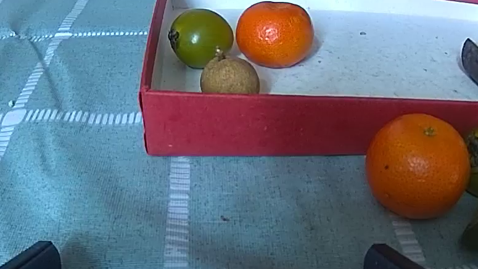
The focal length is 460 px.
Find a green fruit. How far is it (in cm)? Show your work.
Position in the image: (200, 31)
Endpoints: (174, 51), (225, 19)
Size in pixels = sqrt((225 - 174)^2 + (51 - 19)^2) = 60 px
True size: about 3.4 cm
Depth = focal length * true size / size in pixels = 460 * 3.4 / 60 = 26.1 cm
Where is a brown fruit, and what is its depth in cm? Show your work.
Position in the image: (224, 76)
Endpoints: (202, 72), (256, 73)
Size in pixels = sqrt((256 - 202)^2 + (73 - 72)^2) = 54 px
True size: about 2.6 cm
Depth = focal length * true size / size in pixels = 460 * 2.6 / 54 = 22.1 cm
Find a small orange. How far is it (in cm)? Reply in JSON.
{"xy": [416, 157], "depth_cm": 16.0}
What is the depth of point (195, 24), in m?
0.249
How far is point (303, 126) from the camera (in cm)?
19.1
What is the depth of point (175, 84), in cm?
25.1
